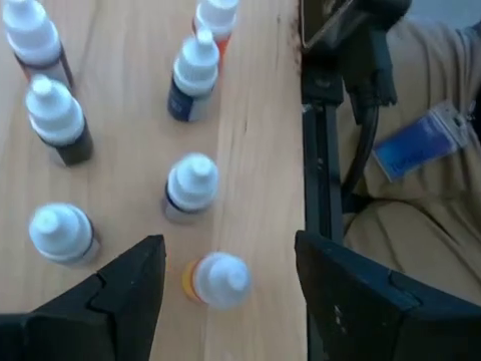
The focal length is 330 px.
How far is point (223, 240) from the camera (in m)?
0.143
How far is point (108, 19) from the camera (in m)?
0.164
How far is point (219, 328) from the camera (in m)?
0.132
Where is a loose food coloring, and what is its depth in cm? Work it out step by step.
Position in the image: (60, 119)
Endpoints: (34, 131), (80, 108)
Apparent size = sqrt((80 - 34)**2 + (131 - 108)**2) = 51 px
Real size ~ 1.7 cm
Distance from the camera = focal length * real size / apparent size = 330 * 1.7 / 51 = 11.0 cm
